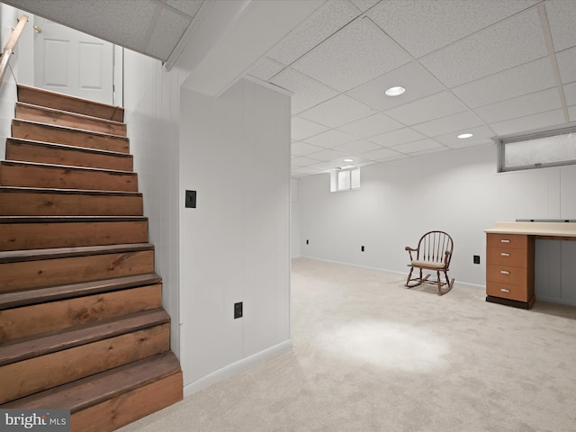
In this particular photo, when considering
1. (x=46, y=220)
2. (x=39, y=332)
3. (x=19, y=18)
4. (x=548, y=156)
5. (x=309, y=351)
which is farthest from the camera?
(x=548, y=156)

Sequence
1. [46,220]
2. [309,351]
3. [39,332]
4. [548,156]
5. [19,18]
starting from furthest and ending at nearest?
[548,156], [19,18], [309,351], [46,220], [39,332]

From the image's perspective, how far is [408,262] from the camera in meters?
5.06

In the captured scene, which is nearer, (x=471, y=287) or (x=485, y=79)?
(x=485, y=79)

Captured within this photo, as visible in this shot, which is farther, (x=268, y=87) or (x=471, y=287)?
(x=471, y=287)

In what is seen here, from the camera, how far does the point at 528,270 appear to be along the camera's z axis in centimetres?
325

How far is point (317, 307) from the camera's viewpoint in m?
3.36

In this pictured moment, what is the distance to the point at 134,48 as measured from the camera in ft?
5.42

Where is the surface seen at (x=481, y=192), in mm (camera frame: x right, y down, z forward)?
(3124, -384, 4160)

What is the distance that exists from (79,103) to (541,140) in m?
5.98

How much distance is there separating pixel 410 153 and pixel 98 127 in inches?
184

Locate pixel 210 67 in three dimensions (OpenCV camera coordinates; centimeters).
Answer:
(-44, -84, 145)

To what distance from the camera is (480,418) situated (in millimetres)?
1508

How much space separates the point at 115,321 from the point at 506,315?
3.98 m

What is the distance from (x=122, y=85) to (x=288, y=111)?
9.25 ft

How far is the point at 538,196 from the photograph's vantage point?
143 inches

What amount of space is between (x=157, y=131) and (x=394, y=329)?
9.58 feet

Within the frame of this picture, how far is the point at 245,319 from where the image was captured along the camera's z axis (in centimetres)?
202

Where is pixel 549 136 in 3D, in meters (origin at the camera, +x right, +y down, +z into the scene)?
(3.59, -1.09, 3.55)

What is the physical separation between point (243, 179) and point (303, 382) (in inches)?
60.9

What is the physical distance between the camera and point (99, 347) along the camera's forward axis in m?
1.54

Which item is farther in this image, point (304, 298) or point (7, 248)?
point (304, 298)

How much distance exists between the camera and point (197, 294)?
5.77 feet
